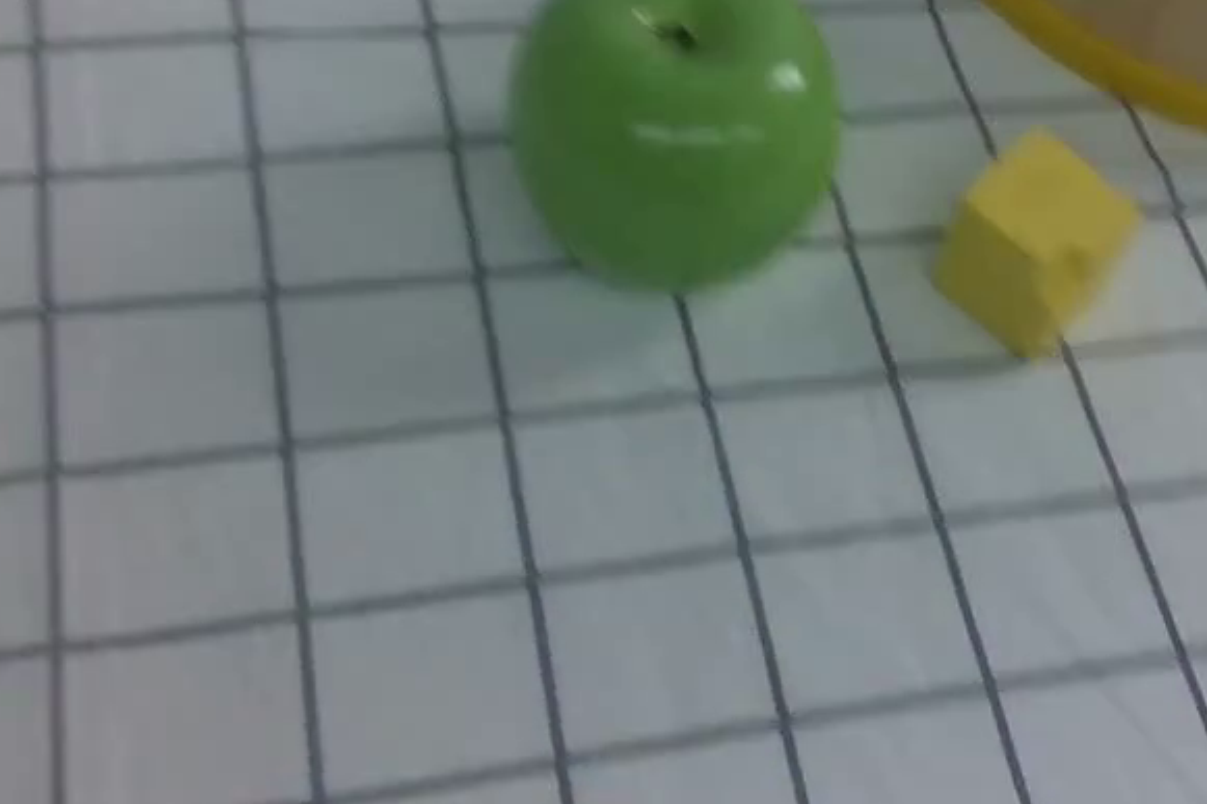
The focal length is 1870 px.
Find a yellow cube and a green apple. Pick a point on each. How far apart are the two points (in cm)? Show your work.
Yellow cube: pixel (1039, 233), depth ≈ 47.0 cm
Green apple: pixel (669, 77), depth ≈ 42.9 cm
Offset in the image plane ≈ 9.6 cm
Depth offset = 47.0 - 42.9 = 4.1 cm
Distance = √(offset in the image plane² + depth offset²) = √(9.6² + 4.1²) = 10.4 cm
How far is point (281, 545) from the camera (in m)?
0.415
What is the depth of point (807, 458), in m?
0.458
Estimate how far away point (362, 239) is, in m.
0.468
